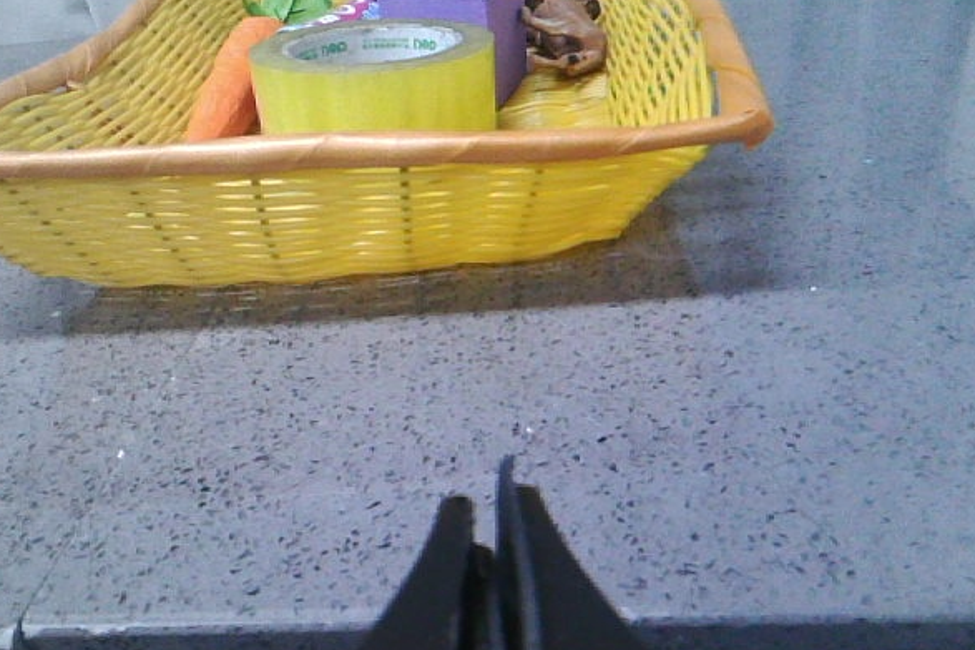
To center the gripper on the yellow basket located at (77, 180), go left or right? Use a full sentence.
The lateral correction needed for the yellow basket located at (77, 180) is to the left.
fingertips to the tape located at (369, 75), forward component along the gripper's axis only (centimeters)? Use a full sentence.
The remaining forward travel before the fingers are even with the tape located at (369, 75) is 24.3 cm.
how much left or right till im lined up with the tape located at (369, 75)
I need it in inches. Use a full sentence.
With respect to the gripper tips, the lateral displacement of the tape located at (369, 75) is 1.9 in to the left.
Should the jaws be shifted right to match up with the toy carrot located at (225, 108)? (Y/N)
N
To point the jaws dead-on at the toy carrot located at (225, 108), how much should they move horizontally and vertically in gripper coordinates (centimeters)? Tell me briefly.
Shift 13.3 cm to the left and 3.0 cm up.
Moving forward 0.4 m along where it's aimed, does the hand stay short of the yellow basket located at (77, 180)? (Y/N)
N
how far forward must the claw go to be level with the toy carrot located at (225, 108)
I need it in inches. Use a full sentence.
Counting only the direction the gripper points, the toy carrot located at (225, 108) is ahead of the jaw tips by 13.0 in.
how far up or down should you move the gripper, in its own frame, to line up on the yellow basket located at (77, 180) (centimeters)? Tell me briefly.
You'd move 2.4 cm up.
